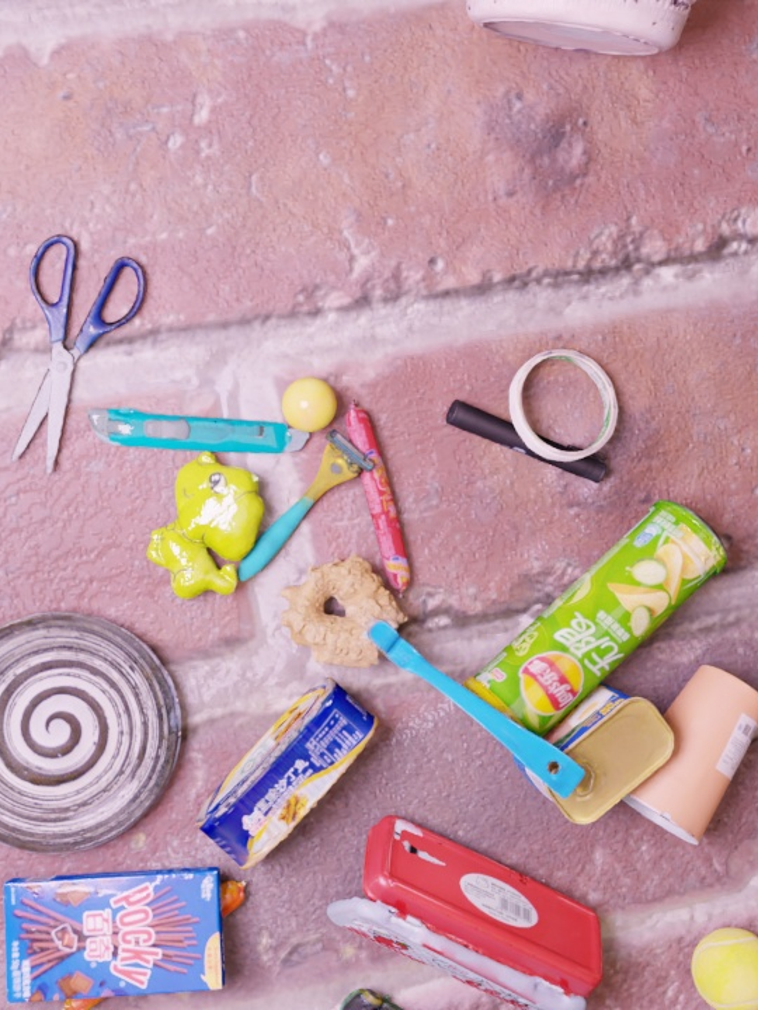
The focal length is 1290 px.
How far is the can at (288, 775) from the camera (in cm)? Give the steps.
Opposite edges: (354, 700), (219, 847)
True span across the view ~ 14.7 cm
Apparent span = sqrt((354 - 219)**2 + (847 - 700)**2) = 200 px
Distance from the camera = focal length * true span / apparent span = 1290 * 14.7 / 200 = 94.8 cm
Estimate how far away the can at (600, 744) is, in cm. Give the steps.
Opposite edges: (544, 796), (652, 702)
True span across the view ~ 10.8 cm
Apparent span = sqrt((652 - 544)**2 + (796 - 702)**2) = 143 px
Distance from the camera = focal length * true span / apparent span = 1290 * 10.8 / 143 = 97.4 cm
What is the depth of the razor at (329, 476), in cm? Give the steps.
Opposite edges: (237, 574), (366, 454)
True span across the view ~ 13.1 cm
Apparent span = sqrt((366 - 237)**2 + (574 - 454)**2) = 176 px
Distance from the camera = focal length * true span / apparent span = 1290 * 13.1 / 176 = 96.0 cm
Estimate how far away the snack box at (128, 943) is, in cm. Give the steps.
Opposite edges: (5, 942), (222, 929)
True span across the view ~ 15.9 cm
Apparent span = sqrt((222 - 5)**2 + (942 - 929)**2) = 217 px
Distance from the camera = focal length * true span / apparent span = 1290 * 15.9 / 217 = 94.5 cm
